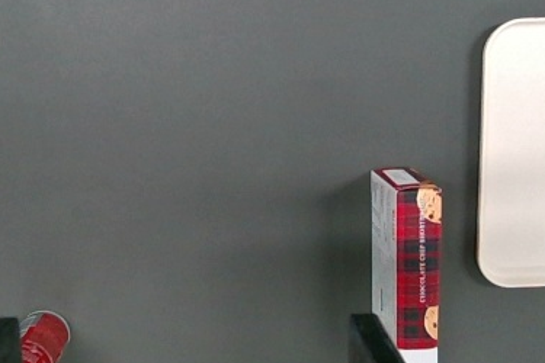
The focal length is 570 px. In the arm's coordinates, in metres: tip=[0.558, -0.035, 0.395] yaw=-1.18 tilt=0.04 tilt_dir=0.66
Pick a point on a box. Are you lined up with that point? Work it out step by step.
Box: at (404, 254)
Going straight down, the gripper lands at: (211, 138)
Gap right in the picture ≈ 0.165 m
Gap up in the picture ≈ -0.088 m
Picture right, in the arm's axes = (cos(yaw), sin(yaw)) = (cos(-1.18), sin(-1.18)) = (0.381, -0.925)
Picture up, in the arm's axes = (-sin(yaw), cos(yaw)) = (0.925, 0.381)
Move = gap right × picture right + gap up × picture up = 0.165 × (0.381, -0.925) + (-0.088) × (0.925, 0.381) = (-0.019, -0.186) m
Target = tip + move = (0.558, -0.035) + (-0.019, -0.186) = (0.539, -0.221) m
Distance to move = √((-0.019)² + (-0.186)²) = 0.187 m
Lined up (within 0.02 m)? 0.187 ≥ 0.02, so no
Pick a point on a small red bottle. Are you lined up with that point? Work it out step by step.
Small red bottle: at (37, 359)
Going straight down, the gripper lands at: (211, 138)
Gap right in the picture ≈ -0.157 m
Gap up in the picture ≈ -0.186 m
Picture right, in the arm's axes = (cos(yaw), sin(yaw)) = (cos(-1.18), sin(-1.18)) = (0.381, -0.925)
Picture up, in the arm's axes = (-sin(yaw), cos(yaw)) = (0.925, 0.381)
Move = gap right × picture right + gap up × picture up = -0.157 × (0.381, -0.925) + (-0.186) × (0.925, 0.381) = (-0.232, 0.074) m
Target = tip + move = (0.558, -0.035) + (-0.232, 0.074) = (0.326, 0.039) m
Distance to move = √((-0.232)² + 0.074²) = 0.244 m
Lined up (within 0.02 m)? 0.244 ≥ 0.02, so no
